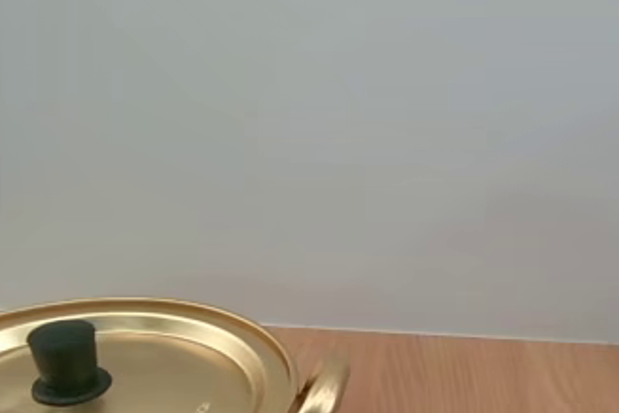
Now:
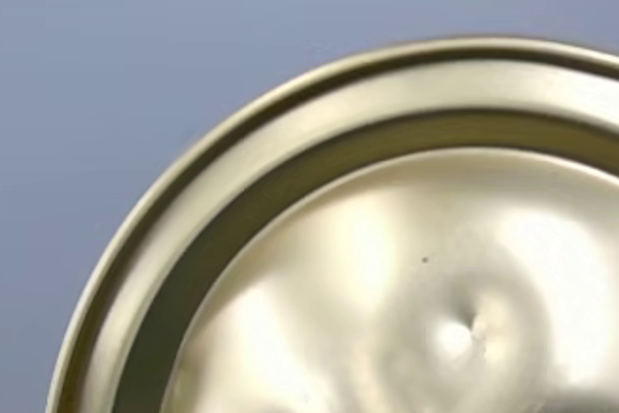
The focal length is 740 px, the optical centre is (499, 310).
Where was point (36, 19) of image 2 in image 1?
out of view
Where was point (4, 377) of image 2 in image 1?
out of view
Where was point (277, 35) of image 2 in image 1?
out of view
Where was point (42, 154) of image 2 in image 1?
out of view
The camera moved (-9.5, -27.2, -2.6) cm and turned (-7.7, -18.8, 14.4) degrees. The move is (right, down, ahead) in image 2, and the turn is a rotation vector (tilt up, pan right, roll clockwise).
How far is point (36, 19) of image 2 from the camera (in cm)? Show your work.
Match in image 1: out of view, so can't triangulate
Depth by eye: about 31.1 cm
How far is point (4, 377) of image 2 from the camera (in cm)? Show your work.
Match in image 1: out of view, so can't triangulate
Depth by eye: about 44.2 cm
